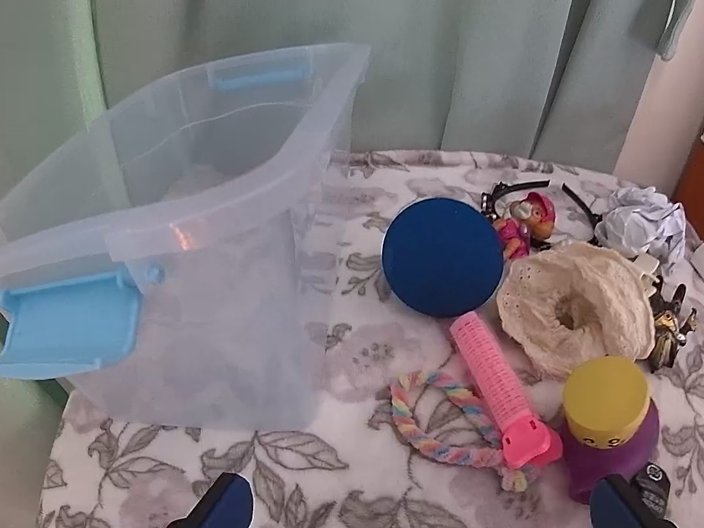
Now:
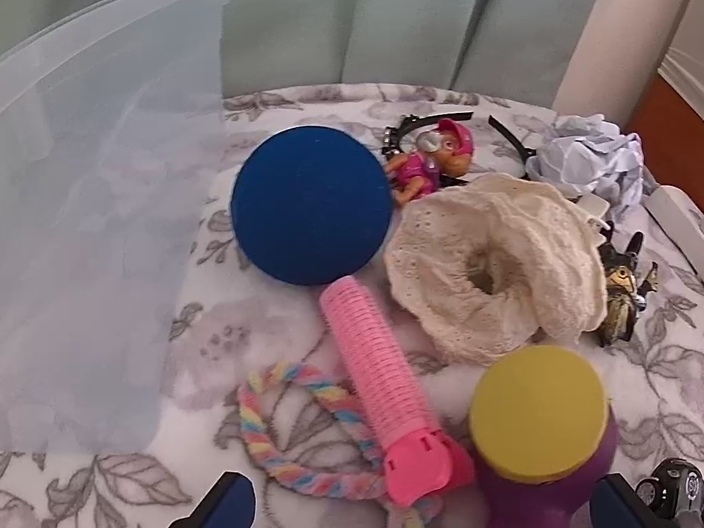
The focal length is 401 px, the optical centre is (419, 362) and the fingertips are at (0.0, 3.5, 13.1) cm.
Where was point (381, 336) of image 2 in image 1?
[499, 355]
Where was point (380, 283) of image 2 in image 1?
[492, 319]
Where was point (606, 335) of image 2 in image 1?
[655, 362]
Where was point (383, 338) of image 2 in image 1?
[499, 356]
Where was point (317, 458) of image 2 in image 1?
[449, 439]
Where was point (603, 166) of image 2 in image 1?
[654, 232]
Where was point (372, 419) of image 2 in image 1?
[493, 411]
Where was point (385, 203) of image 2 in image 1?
[499, 261]
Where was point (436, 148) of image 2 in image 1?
[527, 216]
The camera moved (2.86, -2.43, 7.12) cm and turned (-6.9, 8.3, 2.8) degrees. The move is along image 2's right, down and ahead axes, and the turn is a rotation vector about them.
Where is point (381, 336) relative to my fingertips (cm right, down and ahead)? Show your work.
Match in image 1: (499, 355)
Lens distortion: small
Corrected for the turn = (499, 355) rotated by (6.9, -8.3, -2.8) degrees = (439, 304)
Shift in x = 439 - 381 = 58 px
Pixels from centre = 439 - 419 = 20 px
Depth = (focal length · move right - pixels from centre · move ahead) / shift = (401 · 2.86 - 20 · 7.12) / 58 = (1146.86 - 142.4) / 58 = 1004.46 / 58 = 17.3 cm
Right of the camera = (x - centre x) · depth / focal length = (381 - 419) · 17.3 / 401 = -1.6 cm
Down from the camera = (y - centre y) · depth / focal length = (336 - 362) · 17.3 / 401 = -1.1 cm
Offset = (right, down, depth) - fingertips = (-1.6, -1.1, 17.3) - (0.0, 3.5, 13.1) = (-1.6, -4.6, 4.2) cm
Is that point where the fingertips would close? no
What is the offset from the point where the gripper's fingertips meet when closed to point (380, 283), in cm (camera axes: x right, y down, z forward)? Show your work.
Match in image 1: (492, 319)
Lens distortion: small
Corrected for the turn = (492, 319) rotated by (6.9, -8.3, -2.8) degrees = (431, 268)
Shift in x = 431 - 380 = 51 px
Pixels from centre = 431 - 419 = 12 px
Depth = (focal length · move right - pixels from centre · move ahead) / shift = (401 · 2.86 - 12 · 7.12) / 51 = (1146.86 - 85.44) / 51 = 1061.42 / 51 = 20.8 cm
Right of the camera = (x - centre x) · depth / focal length = (380 - 419) · 20.8 / 401 = -2.0 cm
Down from the camera = (y - centre y) · depth / focal length = (283 - 362) · 20.8 / 401 = -4.1 cm
Offset = (right, down, depth) - fingertips = (-2.0, -4.1, 20.8) - (0.0, 3.5, 13.1) = (-2.0, -7.6, 7.7) cm
Is that point where the fingertips would close? no
